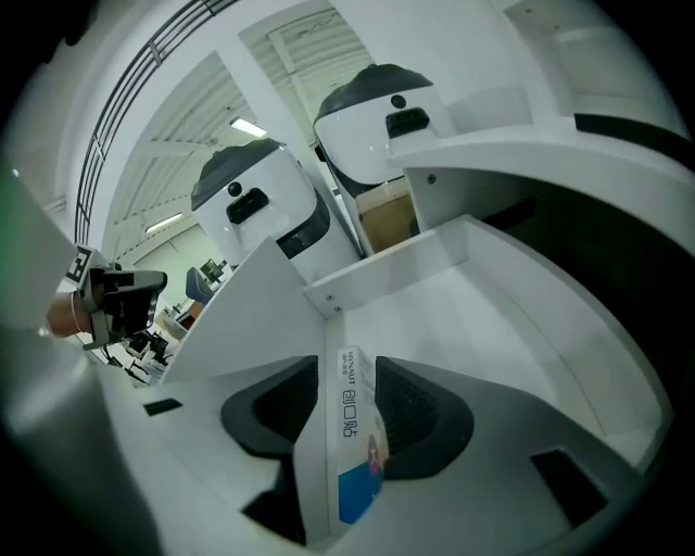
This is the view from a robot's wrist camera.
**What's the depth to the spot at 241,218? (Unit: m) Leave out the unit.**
0.548

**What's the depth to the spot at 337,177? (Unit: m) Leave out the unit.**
0.658

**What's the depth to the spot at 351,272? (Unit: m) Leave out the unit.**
0.254

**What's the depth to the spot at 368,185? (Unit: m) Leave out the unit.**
0.535

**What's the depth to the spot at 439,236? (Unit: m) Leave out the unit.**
0.226

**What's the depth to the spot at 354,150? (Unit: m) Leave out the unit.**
0.483

